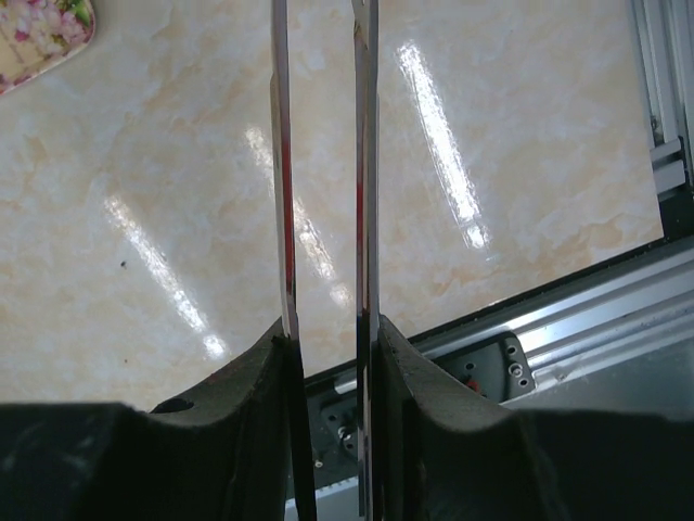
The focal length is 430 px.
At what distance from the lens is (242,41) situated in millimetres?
293

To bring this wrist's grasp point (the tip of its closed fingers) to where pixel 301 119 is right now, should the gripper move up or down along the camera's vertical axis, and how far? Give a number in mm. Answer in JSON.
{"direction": "up", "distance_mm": 127}

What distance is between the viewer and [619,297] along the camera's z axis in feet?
1.235

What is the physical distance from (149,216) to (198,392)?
0.299 m

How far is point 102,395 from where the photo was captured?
41.2 centimetres

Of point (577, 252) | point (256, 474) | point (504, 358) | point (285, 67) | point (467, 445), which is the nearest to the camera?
point (467, 445)

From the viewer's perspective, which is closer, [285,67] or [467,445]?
[467,445]

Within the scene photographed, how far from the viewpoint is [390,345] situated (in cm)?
11.0

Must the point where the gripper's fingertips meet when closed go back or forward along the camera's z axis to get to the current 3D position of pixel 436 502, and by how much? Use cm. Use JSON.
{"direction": "back", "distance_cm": 9.2}

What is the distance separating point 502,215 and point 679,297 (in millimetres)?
186

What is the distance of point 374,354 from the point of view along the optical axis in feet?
0.375

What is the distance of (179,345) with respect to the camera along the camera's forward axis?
390 millimetres

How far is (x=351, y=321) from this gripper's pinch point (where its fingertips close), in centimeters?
23.7

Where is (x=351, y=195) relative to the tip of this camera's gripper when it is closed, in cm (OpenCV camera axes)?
(0.8, -7.4, 18.9)

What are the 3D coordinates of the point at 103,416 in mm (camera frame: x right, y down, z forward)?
(-19, 12, 33)

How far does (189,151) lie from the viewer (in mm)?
322

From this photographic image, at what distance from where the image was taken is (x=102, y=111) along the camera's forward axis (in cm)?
30.9

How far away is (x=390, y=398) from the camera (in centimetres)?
8.3

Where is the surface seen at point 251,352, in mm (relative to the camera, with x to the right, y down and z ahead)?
(-23, 22, 104)

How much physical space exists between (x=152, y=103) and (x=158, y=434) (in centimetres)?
32.6

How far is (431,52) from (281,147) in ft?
0.416

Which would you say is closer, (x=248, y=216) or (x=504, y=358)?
(x=248, y=216)

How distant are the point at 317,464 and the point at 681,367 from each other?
1.217ft

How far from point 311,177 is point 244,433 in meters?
0.291

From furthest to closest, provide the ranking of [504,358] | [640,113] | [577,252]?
[504,358]
[577,252]
[640,113]

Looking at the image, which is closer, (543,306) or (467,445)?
(467,445)

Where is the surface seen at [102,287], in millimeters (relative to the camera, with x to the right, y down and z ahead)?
(-212, 20, 365)
